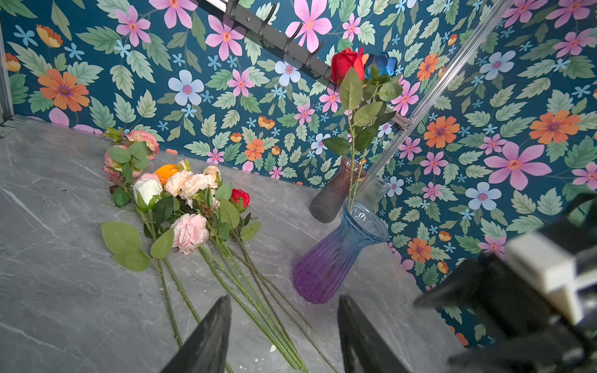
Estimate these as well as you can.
Trimming a strip off just one side edge, which side, right or left, would you crop to cut out the vase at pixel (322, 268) but keep the pink peony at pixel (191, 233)?
Right.
If a tool sits on the left side of the vase in the camera's view and pushes it sideways, will the vase move away from the gripper?
Yes.
To tow the pink peony toward the nearer side edge of the picture, do you pull it left?
Yes.
